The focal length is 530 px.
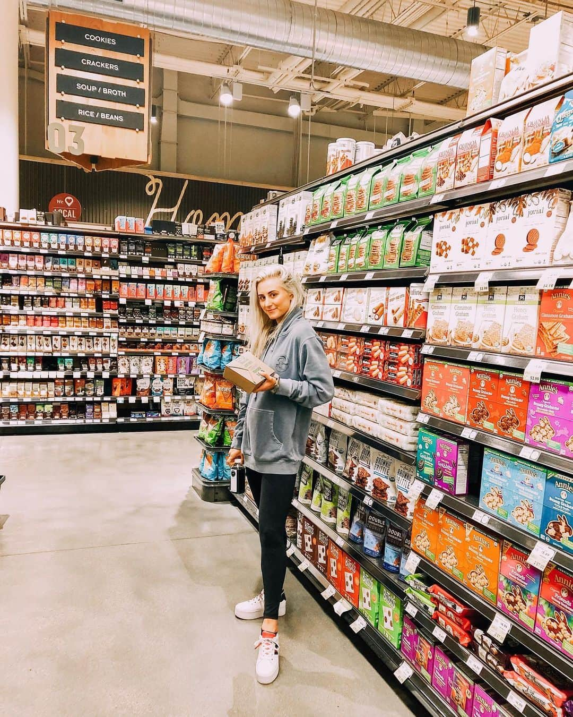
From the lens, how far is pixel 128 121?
13.3 feet

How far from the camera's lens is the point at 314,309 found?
350cm

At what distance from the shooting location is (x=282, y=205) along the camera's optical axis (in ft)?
13.3

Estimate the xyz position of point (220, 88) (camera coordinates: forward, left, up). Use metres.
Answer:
(8.49, 1.05, 4.30)

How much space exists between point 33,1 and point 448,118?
800 cm

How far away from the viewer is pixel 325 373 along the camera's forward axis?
2.46 meters

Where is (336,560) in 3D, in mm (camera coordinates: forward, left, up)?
(3137, -296, -1190)

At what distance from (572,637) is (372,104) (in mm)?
9860

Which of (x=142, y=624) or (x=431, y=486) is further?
(x=142, y=624)

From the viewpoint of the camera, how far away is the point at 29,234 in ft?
22.6

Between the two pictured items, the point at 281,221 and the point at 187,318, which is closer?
the point at 281,221

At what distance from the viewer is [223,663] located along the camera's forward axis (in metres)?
2.61

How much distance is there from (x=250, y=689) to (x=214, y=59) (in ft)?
33.9

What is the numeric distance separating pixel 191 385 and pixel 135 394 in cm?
81

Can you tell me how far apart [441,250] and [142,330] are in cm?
588

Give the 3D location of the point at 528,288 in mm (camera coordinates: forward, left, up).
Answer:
(1914, -871, 251)

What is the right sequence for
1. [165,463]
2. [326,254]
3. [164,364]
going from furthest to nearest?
[164,364], [165,463], [326,254]

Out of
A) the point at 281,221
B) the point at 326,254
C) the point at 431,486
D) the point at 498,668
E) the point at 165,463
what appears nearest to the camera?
the point at 498,668

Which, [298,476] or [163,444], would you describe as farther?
[163,444]

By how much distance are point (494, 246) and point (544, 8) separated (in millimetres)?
7050

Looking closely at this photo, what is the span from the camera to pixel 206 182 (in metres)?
10.3

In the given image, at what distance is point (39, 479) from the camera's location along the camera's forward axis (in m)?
5.23

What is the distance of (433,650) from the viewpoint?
230cm
